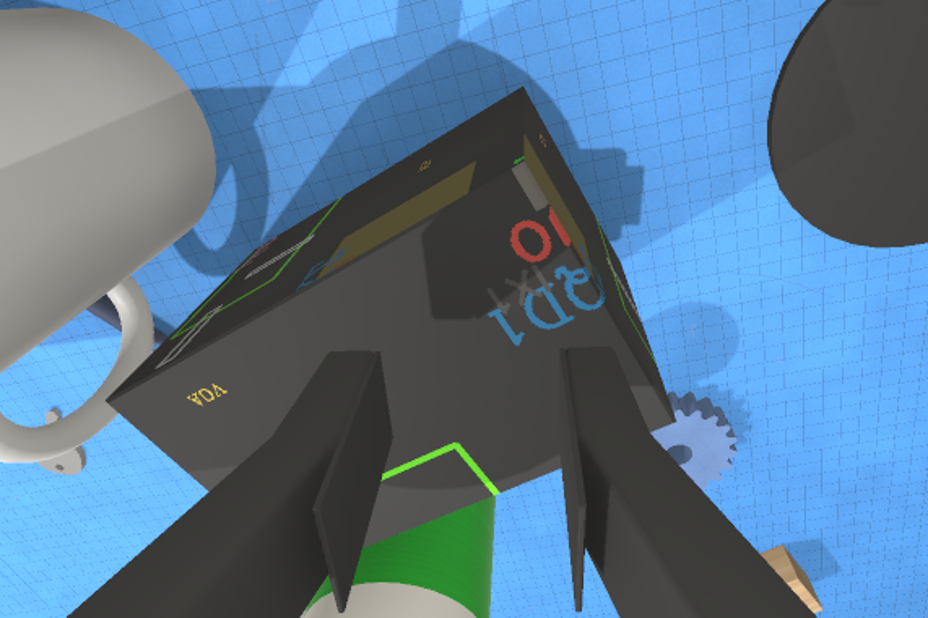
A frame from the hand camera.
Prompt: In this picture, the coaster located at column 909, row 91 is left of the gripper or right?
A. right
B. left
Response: A.

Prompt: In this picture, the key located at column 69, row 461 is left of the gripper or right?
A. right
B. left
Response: B.

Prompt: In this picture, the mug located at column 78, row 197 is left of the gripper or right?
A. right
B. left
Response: B.

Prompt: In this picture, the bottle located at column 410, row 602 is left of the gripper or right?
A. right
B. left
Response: B.

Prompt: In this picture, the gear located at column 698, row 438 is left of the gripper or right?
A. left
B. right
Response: B.

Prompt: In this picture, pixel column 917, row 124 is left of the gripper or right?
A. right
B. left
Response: A.

